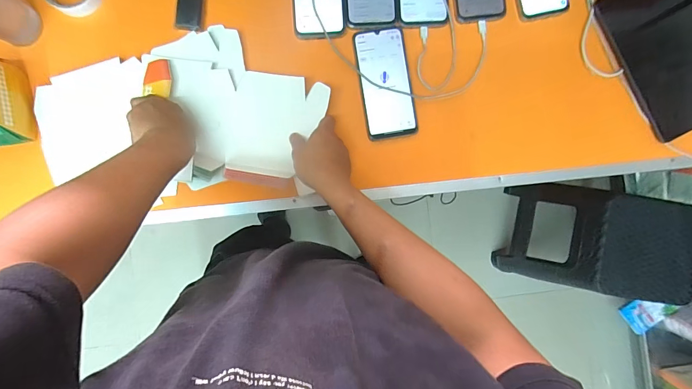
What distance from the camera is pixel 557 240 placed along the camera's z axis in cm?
106.9

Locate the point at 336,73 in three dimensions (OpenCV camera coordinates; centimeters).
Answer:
(-1.5, -18.8, 54.0)

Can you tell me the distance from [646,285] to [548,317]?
0.679m

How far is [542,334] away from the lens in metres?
1.561

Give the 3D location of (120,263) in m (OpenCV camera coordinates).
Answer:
(-0.800, 0.246, 1.236)

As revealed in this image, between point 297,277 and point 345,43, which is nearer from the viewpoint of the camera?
point 297,277

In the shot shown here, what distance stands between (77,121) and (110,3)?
8.17 inches

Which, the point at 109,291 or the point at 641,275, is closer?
the point at 641,275

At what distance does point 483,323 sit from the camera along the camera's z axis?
0.330 meters

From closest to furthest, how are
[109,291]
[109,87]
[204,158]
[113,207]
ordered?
[113,207] → [204,158] → [109,87] → [109,291]

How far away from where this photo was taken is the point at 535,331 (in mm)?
1584

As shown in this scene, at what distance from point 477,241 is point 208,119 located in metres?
1.199

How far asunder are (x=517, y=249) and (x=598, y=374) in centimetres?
69.3

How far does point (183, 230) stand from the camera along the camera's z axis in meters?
1.329

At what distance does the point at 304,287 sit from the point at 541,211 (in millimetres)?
1080

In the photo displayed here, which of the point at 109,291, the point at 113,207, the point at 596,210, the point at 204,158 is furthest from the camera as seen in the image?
the point at 109,291

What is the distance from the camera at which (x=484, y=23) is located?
55.0 centimetres

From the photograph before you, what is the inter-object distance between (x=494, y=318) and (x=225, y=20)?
0.552 meters

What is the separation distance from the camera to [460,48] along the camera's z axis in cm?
55.2

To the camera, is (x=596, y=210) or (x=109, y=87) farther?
(x=596, y=210)

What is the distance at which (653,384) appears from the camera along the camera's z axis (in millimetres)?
1314

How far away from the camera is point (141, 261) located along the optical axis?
1.270m

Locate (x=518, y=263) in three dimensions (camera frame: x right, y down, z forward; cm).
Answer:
(62.5, 25.1, 126.3)
